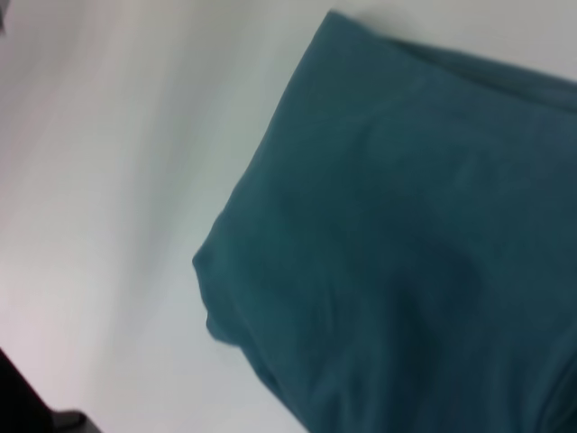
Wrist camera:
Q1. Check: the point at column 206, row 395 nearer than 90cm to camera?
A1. yes

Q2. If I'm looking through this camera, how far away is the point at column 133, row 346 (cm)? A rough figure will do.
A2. roughly 43cm

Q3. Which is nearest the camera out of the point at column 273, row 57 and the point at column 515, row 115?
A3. the point at column 515, row 115

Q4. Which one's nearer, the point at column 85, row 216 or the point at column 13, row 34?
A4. the point at column 85, row 216

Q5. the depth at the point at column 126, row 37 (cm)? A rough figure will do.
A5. roughly 53cm

